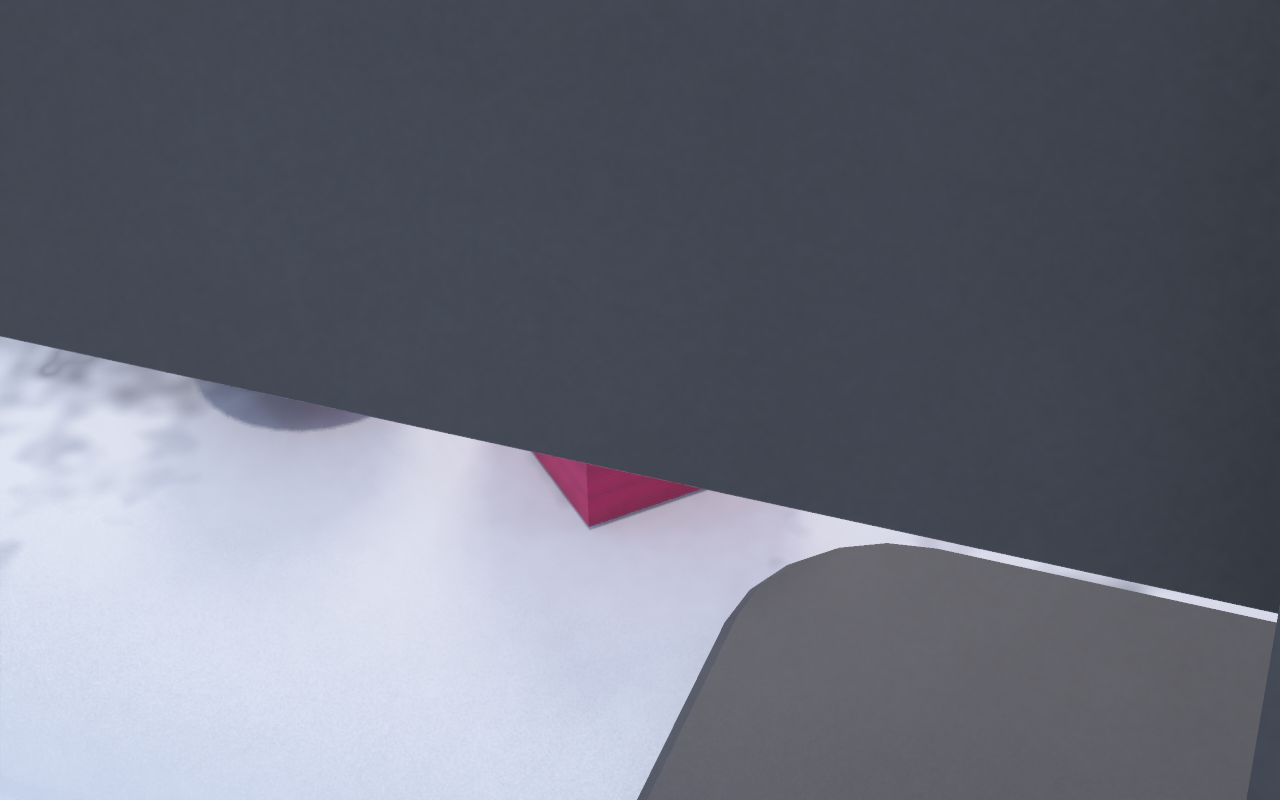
From the viewpoint of this shot, is the surface at [76, 162] under 18 cm away? True or false?
Answer:
false
distance from camera to the surface at [1022, 381] in cm?
Answer:
26.6
What's the camera's distance to the surface at [751, 291] in cm?
Answer:
27.1
Do you think the surface at [981, 317] or the surface at [865, 573] is closer to the camera?
Answer:
surface at [981, 317]
How far away does the surface at [1016, 13] sit from the point where this was shot in cm?
Answer:
24.2
Please determine how far apart the surface at [1016, 13] and the surface at [751, 291] are. Answer in cm.
Answer:
4.4
